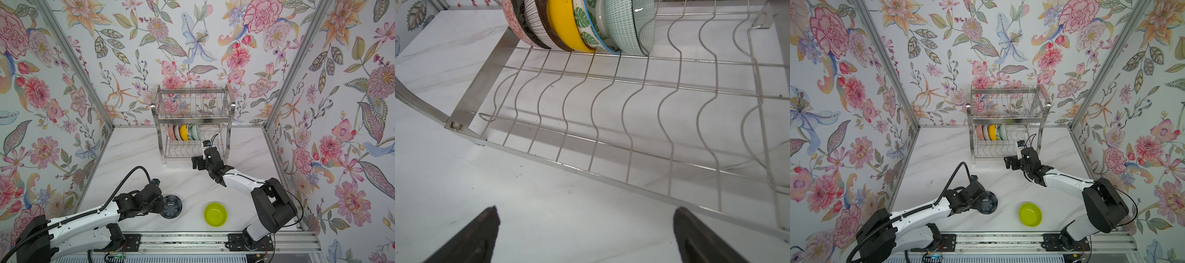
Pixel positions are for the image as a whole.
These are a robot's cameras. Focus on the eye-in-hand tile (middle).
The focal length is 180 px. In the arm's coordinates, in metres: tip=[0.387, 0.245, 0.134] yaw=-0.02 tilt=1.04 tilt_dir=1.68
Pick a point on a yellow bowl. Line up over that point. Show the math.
Yellow bowl: at (564, 9)
Where the gripper would land: (608, 230)
Offset right in the picture: about -0.027 m
Offset up in the picture: about 0.205 m
Picture right, in the arm's axes = (cos(yaw), sin(yaw)) = (cos(-0.02), sin(-0.02)) = (1.000, -0.020)
Picture up, in the arm's axes = (-sin(yaw), cos(yaw)) = (0.020, 1.000)
Move = offset right * picture right + offset up * picture up = -0.027 * (1.000, -0.020) + 0.205 * (0.020, 1.000) = (-0.023, 0.206) m
New position = tip + move = (0.387, 0.245) + (-0.023, 0.206) = (0.364, 0.451) m
Length of the move = sqrt((-0.023)^2 + 0.206^2) = 0.207 m
Lined up before moving (within 0.02 m)? 0.207 >= 0.02, so no
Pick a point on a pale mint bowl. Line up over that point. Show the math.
Pale mint bowl: at (622, 15)
Where the gripper would land: (608, 230)
Offset right in the picture: about 0.037 m
Offset up in the picture: about 0.177 m
Picture right, in the arm's axes = (cos(yaw), sin(yaw)) = (cos(-0.02), sin(-0.02)) = (1.000, -0.020)
Picture up, in the arm's axes = (-sin(yaw), cos(yaw)) = (0.020, 1.000)
Move = offset right * picture right + offset up * picture up = 0.037 * (1.000, -0.020) + 0.177 * (0.020, 1.000) = (0.041, 0.176) m
New position = tip + move = (0.387, 0.245) + (0.041, 0.176) = (0.428, 0.421) m
Length of the move = sqrt(0.041^2 + 0.176^2) = 0.181 m
Lined up before moving (within 0.02 m)? 0.181 >= 0.02, so no
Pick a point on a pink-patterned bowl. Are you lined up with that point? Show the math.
Pink-patterned bowl: at (506, 12)
Where the gripper would land: (608, 230)
Offset right in the picture: about -0.110 m
Offset up in the picture: about 0.231 m
Picture right, in the arm's axes = (cos(yaw), sin(yaw)) = (cos(-0.02), sin(-0.02)) = (1.000, -0.020)
Picture up, in the arm's axes = (-sin(yaw), cos(yaw)) = (0.020, 1.000)
Move = offset right * picture right + offset up * picture up = -0.110 * (1.000, -0.020) + 0.231 * (0.020, 1.000) = (-0.105, 0.233) m
New position = tip + move = (0.387, 0.245) + (-0.105, 0.233) = (0.282, 0.478) m
Length of the move = sqrt((-0.105)^2 + 0.233^2) = 0.256 m
Lined up (within 0.02 m)? 0.256 >= 0.02, so no
